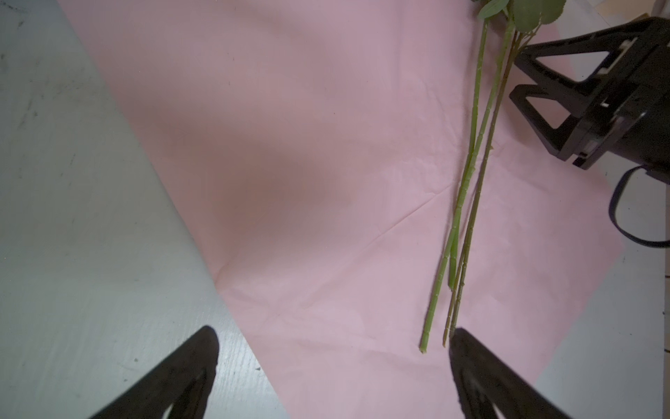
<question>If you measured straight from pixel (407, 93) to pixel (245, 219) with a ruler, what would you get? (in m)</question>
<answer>It's about 0.197m.</answer>
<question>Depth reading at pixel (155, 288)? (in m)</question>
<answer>About 0.156m from the camera.</answer>
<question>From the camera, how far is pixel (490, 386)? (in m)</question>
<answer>Roughly 0.070m from the viewpoint.</answer>
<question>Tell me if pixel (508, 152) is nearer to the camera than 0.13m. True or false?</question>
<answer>False.</answer>
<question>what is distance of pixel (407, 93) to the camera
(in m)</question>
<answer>Looks like 0.241m.</answer>
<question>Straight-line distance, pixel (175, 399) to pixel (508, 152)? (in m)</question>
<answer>They're about 0.372m apart.</answer>
